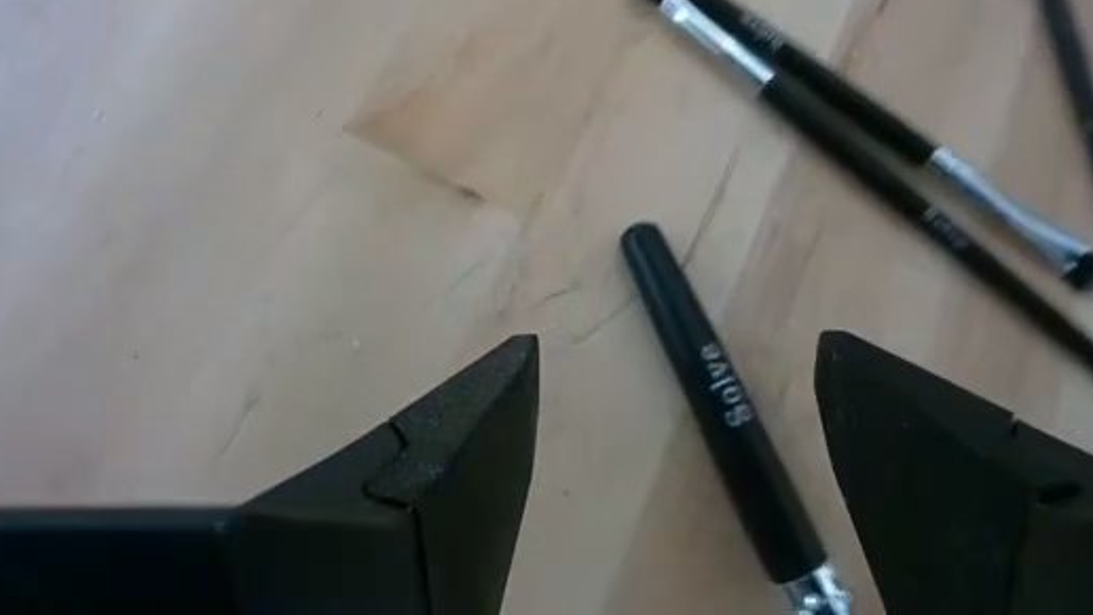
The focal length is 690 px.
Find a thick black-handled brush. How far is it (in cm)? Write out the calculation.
Position in the image: (724, 408)
Opposite edges: (704, 437), (755, 412)
Apparent size = sqrt((755 - 704)^2 + (437 - 412)^2) = 57 px
Actual size ≈ 1.1 cm
Distance = focal length * actual size / apparent size = 690 * 1.1 / 57 = 13.3 cm
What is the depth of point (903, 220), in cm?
15.4
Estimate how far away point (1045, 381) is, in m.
0.15
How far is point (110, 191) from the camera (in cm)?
13.7
